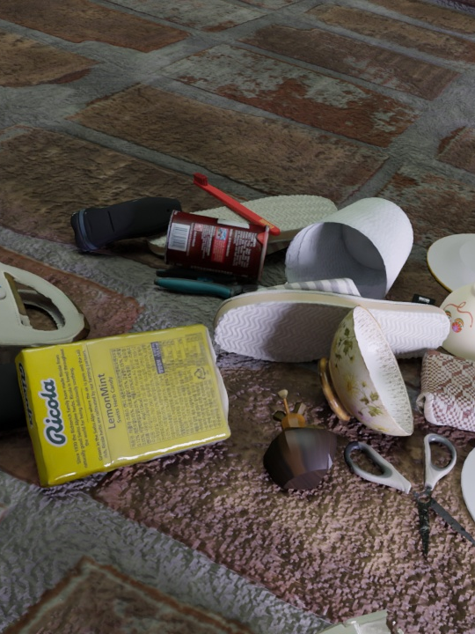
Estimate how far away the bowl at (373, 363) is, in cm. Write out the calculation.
Opposite edges: (357, 306), (400, 436)
True size across the line of sight ≈ 14.4 cm
Apparent size = sqrt((400 - 357)^2 + (436 - 306)^2) = 137 px
Focal length ≈ 810 px
Distance from the camera = focal length * true size / apparent size = 810 * 14.4 / 137 = 85.1 cm
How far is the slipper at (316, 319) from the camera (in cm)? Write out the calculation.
Opposite edges: (215, 319), (446, 338)
True size across the line of sight ≈ 26.2 cm
Apparent size = sqrt((446 - 215)^2 + (338 - 319)^2) = 232 px
Distance from the camera = focal length * true size / apparent size = 810 * 26.2 / 232 = 91.5 cm
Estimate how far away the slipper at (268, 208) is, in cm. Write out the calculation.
Opposite edges: (148, 246), (337, 209)
True size across the line of sight ≈ 26.4 cm
Apparent size = sqrt((337 - 148)^2 + (246 - 209)^2) = 193 px
Distance from the camera = focal length * true size / apparent size = 810 * 26.4 / 193 = 110.8 cm
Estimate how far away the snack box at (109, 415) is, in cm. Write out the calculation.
Opposite edges: (26, 422), (222, 377)
True size across the line of sight ≈ 18.6 cm
Apparent size = sqrt((222 - 26)^2 + (422 - 377)^2) = 201 px
Distance from the camera = focal length * true size / apparent size = 810 * 18.6 / 201 = 75.0 cm
